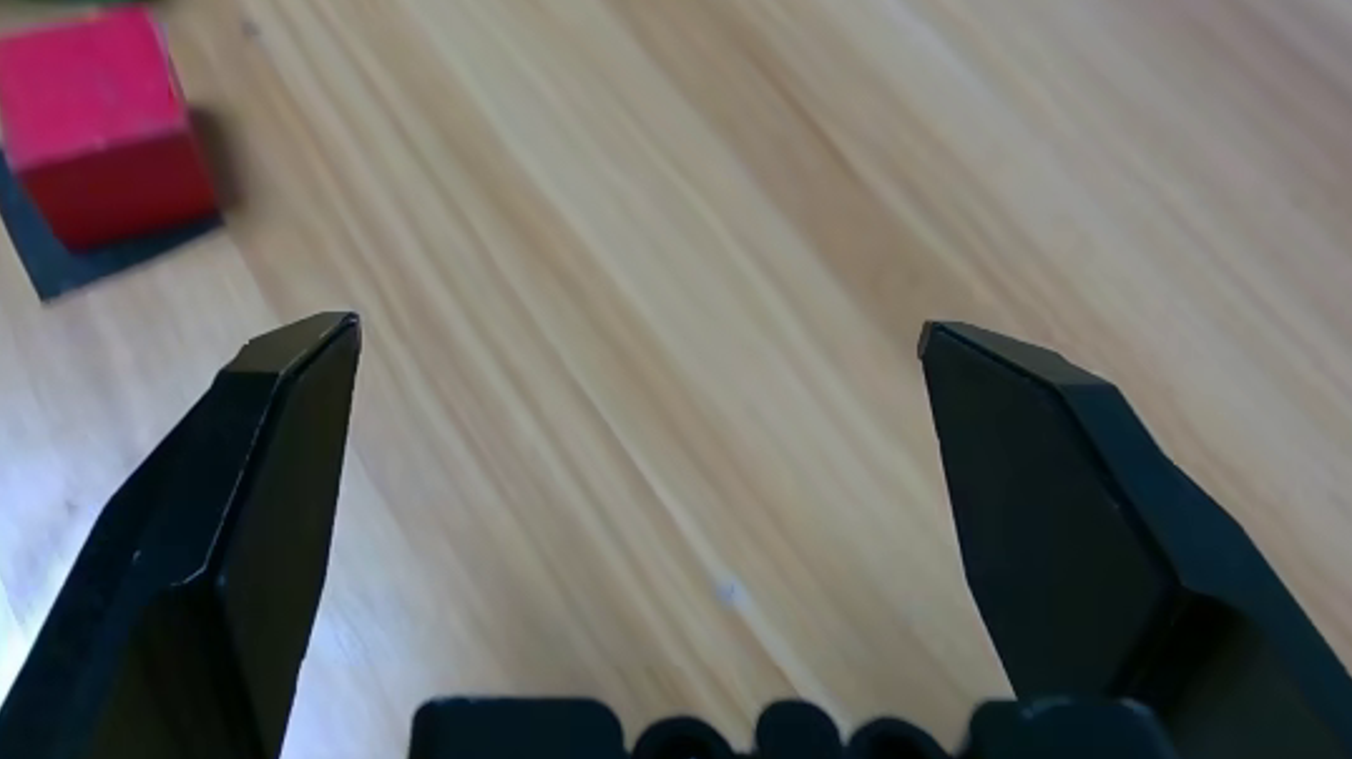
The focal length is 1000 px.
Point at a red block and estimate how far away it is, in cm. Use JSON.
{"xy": [99, 139], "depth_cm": 22.4}
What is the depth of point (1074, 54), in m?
0.31
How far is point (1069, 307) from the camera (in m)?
0.27
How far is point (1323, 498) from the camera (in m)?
0.24
